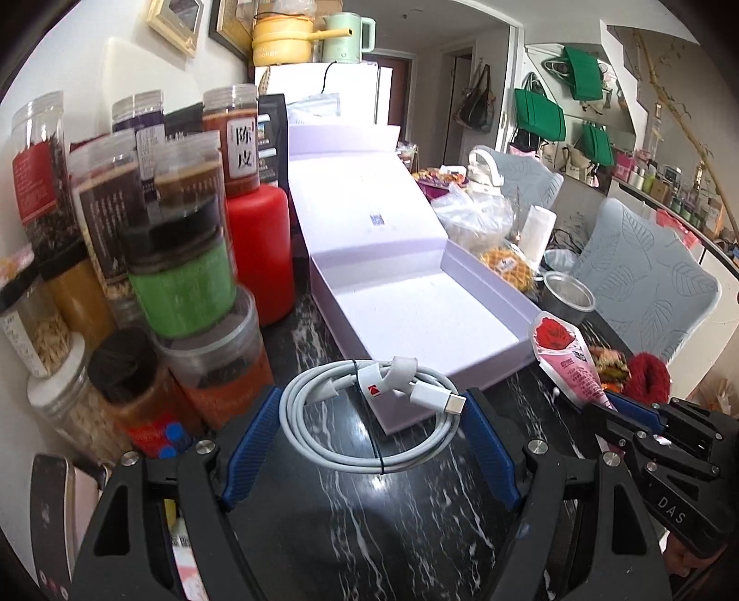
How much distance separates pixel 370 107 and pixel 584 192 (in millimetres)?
1871

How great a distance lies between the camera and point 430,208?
44.3 centimetres

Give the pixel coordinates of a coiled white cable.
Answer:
(369, 416)

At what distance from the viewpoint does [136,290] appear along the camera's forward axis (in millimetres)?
128

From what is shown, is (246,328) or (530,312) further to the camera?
(530,312)

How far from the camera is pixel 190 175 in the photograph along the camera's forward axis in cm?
15.6

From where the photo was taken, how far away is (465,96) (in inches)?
70.13

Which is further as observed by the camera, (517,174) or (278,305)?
(517,174)

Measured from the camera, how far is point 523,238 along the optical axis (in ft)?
1.536

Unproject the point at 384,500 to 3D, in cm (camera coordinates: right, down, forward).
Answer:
(1.3, 14.6, 18.6)

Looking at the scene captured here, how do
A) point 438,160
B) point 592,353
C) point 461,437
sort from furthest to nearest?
point 438,160, point 592,353, point 461,437

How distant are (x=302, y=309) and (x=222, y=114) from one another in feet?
0.827

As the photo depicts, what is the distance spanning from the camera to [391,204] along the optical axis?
16.58 inches

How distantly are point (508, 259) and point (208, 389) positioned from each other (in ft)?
1.425

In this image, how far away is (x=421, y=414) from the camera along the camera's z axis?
0.783 feet

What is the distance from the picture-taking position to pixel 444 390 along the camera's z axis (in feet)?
0.361

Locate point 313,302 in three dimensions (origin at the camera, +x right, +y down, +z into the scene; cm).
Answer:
(-7.2, -1.4, 37.1)

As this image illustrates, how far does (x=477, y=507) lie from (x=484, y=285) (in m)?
0.291
